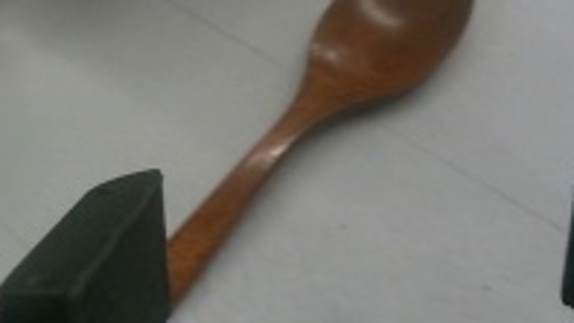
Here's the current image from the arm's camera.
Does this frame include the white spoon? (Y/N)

N.

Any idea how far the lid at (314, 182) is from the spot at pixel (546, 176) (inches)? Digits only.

Not in view.

What's the z-distance of the wooden spoon at (336, 74) from the camera (inches)? Digits only.

7.4

